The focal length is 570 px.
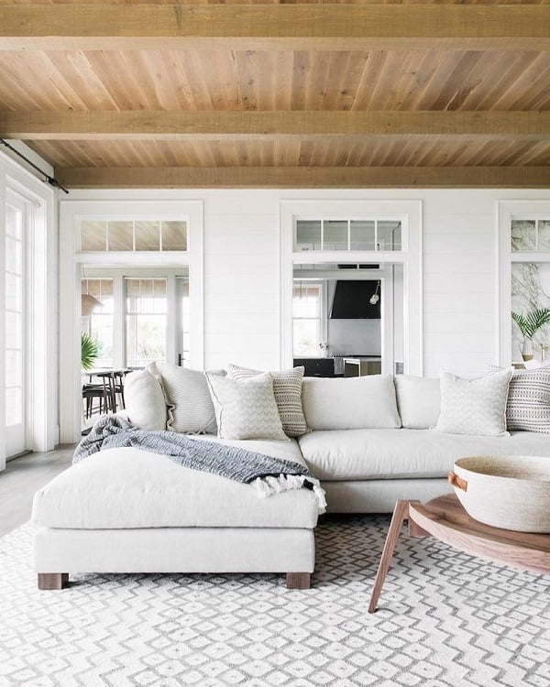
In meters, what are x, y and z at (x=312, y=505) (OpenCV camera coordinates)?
(0.15, 0.67, 2.38)

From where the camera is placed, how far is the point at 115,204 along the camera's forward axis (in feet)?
20.0

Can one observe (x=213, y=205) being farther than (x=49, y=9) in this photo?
Yes

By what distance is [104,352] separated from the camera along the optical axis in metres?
10.5

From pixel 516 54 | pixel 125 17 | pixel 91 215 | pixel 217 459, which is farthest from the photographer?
pixel 91 215

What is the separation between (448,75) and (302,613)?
3.65m

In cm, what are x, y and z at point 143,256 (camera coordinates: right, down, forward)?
(-140, -93, 607)

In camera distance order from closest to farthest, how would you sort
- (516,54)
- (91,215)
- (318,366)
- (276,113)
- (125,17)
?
(125,17) < (516,54) < (276,113) < (91,215) < (318,366)

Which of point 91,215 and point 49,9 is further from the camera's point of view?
point 91,215

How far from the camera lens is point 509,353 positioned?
20.2 ft

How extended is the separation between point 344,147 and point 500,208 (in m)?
1.96

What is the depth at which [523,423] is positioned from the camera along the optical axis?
3.62m

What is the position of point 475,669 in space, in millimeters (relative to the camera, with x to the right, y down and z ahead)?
(609, 992, 1735)

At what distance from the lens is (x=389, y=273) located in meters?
7.96

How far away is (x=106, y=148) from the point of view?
544 centimetres

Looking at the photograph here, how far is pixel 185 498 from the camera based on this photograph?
2352 millimetres

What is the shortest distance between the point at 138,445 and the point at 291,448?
838 millimetres

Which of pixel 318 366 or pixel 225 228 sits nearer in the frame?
pixel 225 228

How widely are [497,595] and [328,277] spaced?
7.20 m

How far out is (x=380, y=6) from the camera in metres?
3.12

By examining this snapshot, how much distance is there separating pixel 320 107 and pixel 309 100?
0.55 feet

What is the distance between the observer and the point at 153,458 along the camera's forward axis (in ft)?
8.64

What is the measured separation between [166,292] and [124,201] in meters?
4.55
